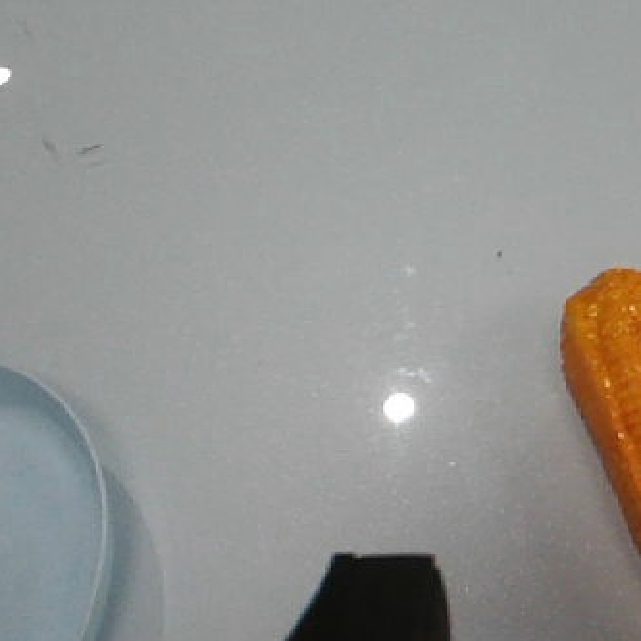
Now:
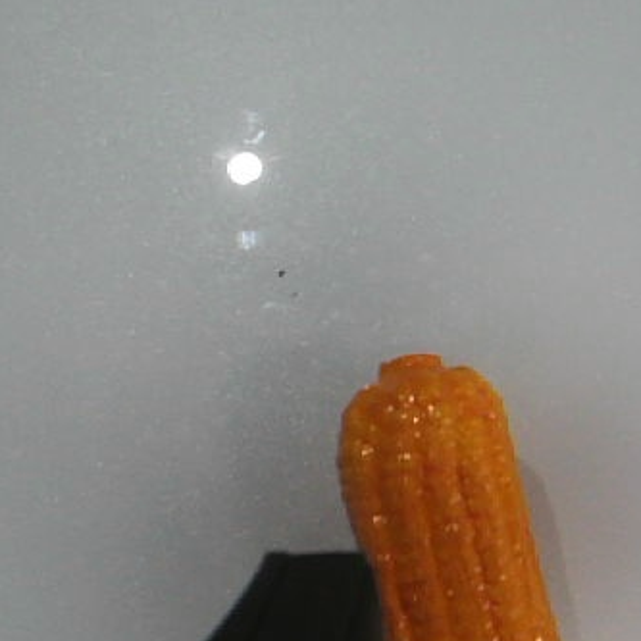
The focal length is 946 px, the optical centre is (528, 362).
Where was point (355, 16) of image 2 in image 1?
[547, 79]
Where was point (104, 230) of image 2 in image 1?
[366, 233]
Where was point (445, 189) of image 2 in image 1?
[627, 183]
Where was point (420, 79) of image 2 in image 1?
[601, 113]
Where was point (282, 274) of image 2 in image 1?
[502, 251]
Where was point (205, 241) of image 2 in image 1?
[441, 234]
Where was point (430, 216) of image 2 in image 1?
[616, 202]
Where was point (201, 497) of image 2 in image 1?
[447, 410]
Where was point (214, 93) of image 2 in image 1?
[444, 139]
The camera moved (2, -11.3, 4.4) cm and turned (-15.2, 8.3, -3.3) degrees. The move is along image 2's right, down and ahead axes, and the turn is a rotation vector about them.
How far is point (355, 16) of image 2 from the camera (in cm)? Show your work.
In image 1: (547, 79)
Lens distortion: small
Corrected for the turn = (547, 79) rotated by (15.2, -8.3, 3.3) degrees = (429, -232)
Shift in y = -232 − 16 = -248 px
Pixels from centre = -232 − 362 = -594 px
Depth = (focal length × move down − pixels from centre × move ahead) ÷ shift = (946 × (-11.3) − (-594) × 4.4) ÷ (-248) = (-10689.8 − (-2613.6)) ÷ (-248) = -8076.2 ÷ (-248) = 32.6 cm
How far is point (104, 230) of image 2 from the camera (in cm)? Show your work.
In image 1: (366, 233)
Lens distortion: small
Corrected for the turn = (366, 233) rotated by (15.2, -8.3, 3.3) degrees = (217, -65)
Shift in y = -65 − 230 = -295 px
Pixels from centre = -65 − 362 = -427 px
Depth = (focal length × move down − pixels from centre × move ahead) ÷ shift = (946 × (-11.3) − (-427) × 4.4) ÷ (-295) = (-10689.8 − (-1878.8)) ÷ (-295) = -8811 ÷ (-295) = 29.9 cm
